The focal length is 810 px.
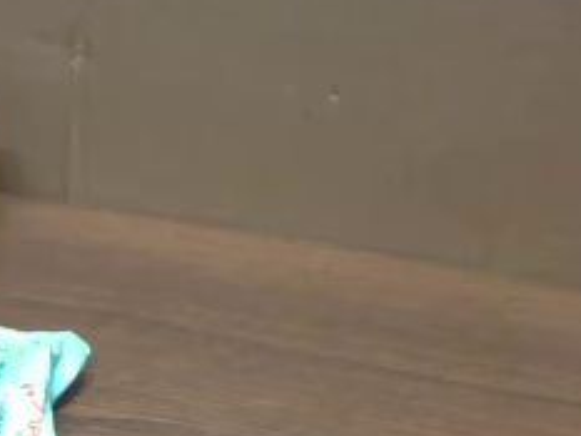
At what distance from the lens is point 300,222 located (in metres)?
0.642

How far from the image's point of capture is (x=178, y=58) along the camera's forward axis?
59.6 centimetres

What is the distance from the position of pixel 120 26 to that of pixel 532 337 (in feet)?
1.188

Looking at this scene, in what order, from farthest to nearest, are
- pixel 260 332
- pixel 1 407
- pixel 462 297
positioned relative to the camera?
1. pixel 462 297
2. pixel 260 332
3. pixel 1 407

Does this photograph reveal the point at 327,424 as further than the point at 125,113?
No

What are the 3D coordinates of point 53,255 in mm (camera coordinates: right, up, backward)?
(-165, -26, -550)

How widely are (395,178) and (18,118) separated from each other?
11.57 inches

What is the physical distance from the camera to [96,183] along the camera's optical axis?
63.5cm

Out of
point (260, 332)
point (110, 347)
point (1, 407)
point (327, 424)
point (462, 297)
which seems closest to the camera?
point (1, 407)

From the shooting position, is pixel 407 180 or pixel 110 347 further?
pixel 407 180

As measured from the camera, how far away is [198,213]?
64.1cm

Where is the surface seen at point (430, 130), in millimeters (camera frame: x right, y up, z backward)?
(101, 64, -611)

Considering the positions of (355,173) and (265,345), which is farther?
(355,173)

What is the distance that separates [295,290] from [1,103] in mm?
270

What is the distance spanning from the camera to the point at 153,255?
0.575m

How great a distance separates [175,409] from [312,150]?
10.43 inches

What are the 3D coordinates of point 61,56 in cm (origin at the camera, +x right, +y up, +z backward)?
(-17.3, 12.1, -59.7)

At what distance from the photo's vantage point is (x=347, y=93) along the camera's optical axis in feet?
1.976

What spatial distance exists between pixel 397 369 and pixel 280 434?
10.6cm

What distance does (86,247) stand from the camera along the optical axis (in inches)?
22.45

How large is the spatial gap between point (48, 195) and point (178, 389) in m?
0.271

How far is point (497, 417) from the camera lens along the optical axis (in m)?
0.462

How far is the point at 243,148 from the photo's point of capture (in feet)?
2.035
